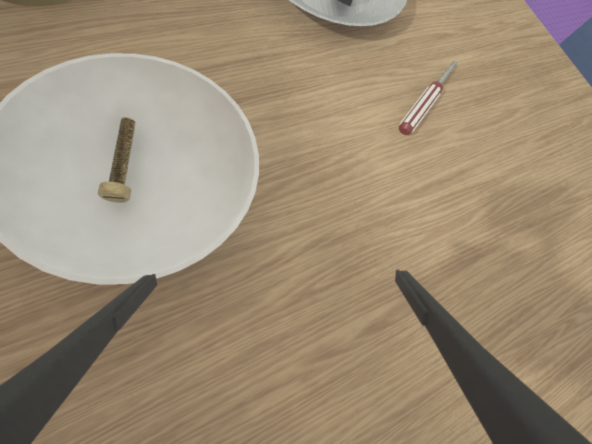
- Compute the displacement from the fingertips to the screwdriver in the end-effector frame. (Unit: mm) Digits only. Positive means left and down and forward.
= [-133, -81, 205]
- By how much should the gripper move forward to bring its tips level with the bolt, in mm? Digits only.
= 92
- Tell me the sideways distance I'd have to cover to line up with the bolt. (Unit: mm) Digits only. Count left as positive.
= 110
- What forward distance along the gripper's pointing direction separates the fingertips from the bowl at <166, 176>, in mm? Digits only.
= 112
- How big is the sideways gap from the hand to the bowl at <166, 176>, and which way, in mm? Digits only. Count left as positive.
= 88
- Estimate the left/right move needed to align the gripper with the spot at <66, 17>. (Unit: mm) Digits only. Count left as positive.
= 183
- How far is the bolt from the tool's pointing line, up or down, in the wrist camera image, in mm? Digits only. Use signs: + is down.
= -37
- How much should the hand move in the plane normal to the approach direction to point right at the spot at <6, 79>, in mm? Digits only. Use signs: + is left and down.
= [207, -95]
